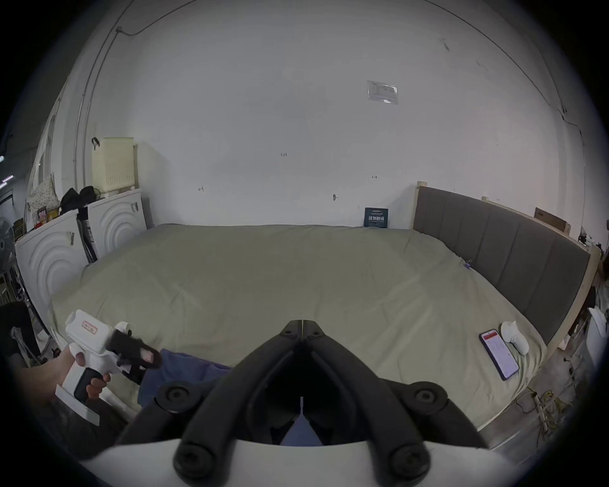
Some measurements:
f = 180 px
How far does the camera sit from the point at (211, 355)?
11.7 inches or so.
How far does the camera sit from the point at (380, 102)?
35.4 inches or so.
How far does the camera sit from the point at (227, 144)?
41.3 inches or so.
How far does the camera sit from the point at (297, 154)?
42.2 inches or so.
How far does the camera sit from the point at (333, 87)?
34.7 inches or so.
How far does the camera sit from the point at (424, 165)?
40.8 inches or so.
